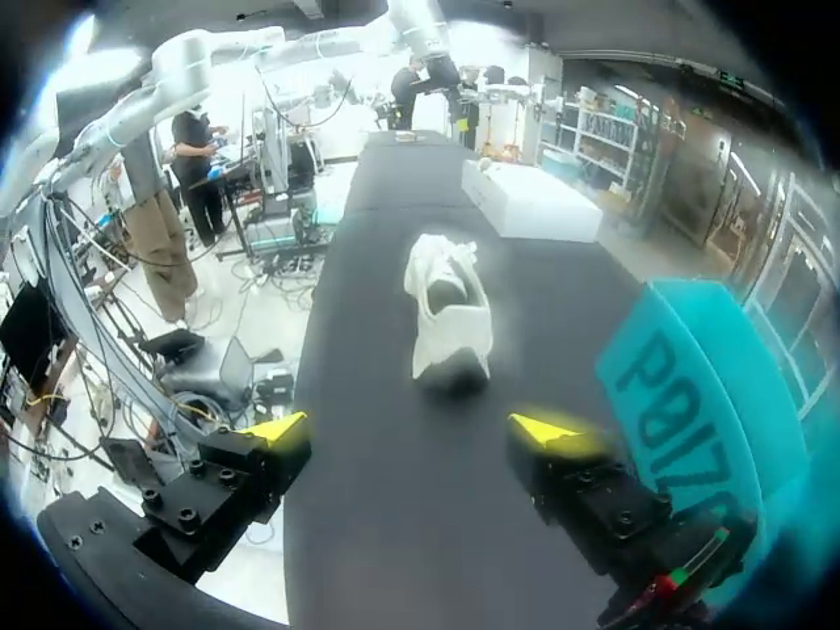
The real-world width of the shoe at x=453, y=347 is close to 78 mm.
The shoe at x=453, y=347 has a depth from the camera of 286 mm.
